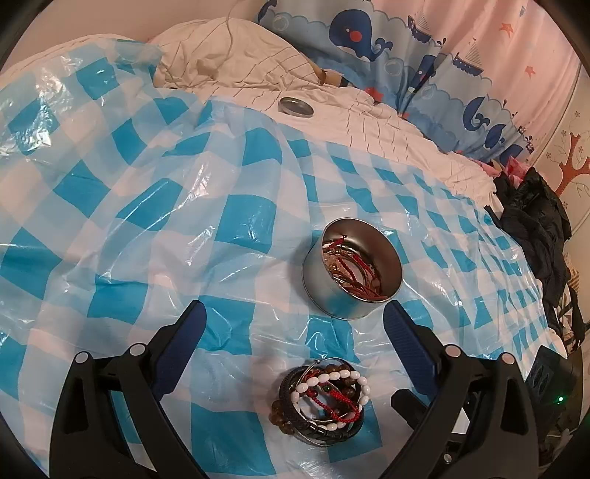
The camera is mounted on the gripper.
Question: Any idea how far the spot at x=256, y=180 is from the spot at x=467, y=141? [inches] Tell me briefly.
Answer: About 45.0 in apart.

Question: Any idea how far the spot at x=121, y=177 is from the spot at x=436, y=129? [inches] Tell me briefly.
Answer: About 43.6 in apart.

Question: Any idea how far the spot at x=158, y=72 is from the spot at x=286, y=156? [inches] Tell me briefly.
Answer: About 14.4 in apart.

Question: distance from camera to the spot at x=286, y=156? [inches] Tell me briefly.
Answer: 10.8 in or so.

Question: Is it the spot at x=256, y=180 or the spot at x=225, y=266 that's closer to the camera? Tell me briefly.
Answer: I'd say the spot at x=225, y=266.

